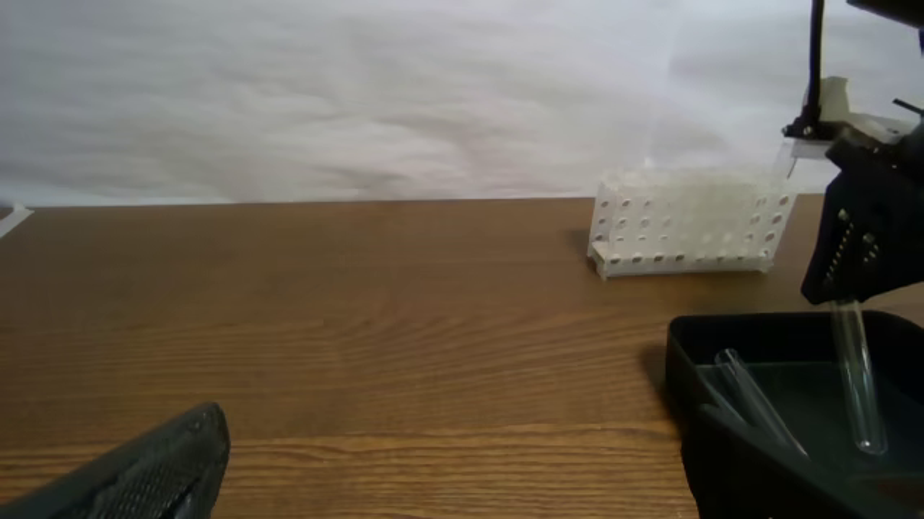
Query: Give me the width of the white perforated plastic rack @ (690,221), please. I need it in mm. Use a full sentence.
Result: In reality, the white perforated plastic rack @ (690,221) is 100mm wide.
